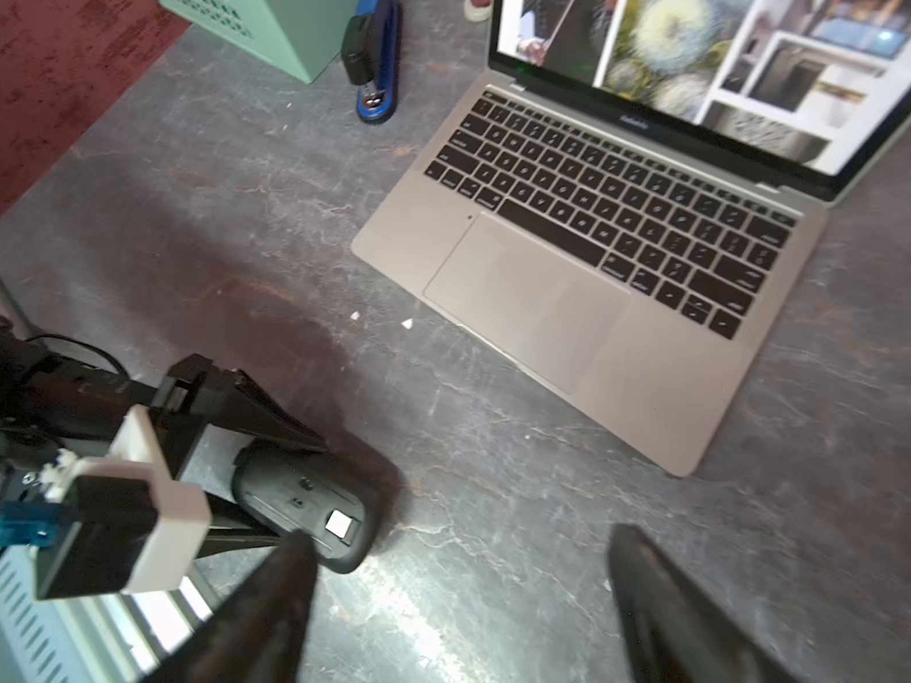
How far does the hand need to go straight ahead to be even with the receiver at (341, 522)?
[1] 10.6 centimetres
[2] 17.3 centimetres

[1]

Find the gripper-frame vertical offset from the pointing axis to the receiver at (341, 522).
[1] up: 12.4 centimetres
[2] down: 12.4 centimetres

[2]

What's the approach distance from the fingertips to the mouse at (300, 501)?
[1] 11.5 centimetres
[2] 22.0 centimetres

[1]

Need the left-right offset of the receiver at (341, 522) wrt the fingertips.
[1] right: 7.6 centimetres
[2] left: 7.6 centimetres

[2]

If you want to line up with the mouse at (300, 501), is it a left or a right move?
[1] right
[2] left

[2]

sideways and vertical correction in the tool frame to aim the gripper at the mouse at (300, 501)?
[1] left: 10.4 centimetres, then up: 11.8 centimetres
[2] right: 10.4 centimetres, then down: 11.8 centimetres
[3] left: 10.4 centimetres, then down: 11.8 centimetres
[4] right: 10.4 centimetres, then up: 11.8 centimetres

[3]

